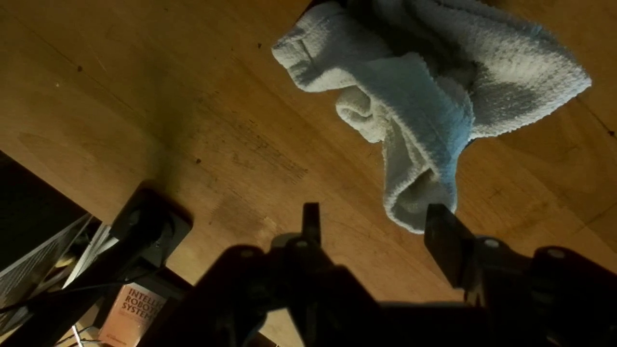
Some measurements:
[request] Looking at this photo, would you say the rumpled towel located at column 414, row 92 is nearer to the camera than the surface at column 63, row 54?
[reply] yes
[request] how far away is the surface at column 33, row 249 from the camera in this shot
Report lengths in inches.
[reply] 38.2 inches
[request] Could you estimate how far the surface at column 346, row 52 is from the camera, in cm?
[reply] 20.3 centimeters
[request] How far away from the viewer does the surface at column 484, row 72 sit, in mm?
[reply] 223 millimeters
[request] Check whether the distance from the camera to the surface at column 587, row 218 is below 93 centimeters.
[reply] yes
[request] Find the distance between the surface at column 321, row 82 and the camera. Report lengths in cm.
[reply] 20.5 centimeters
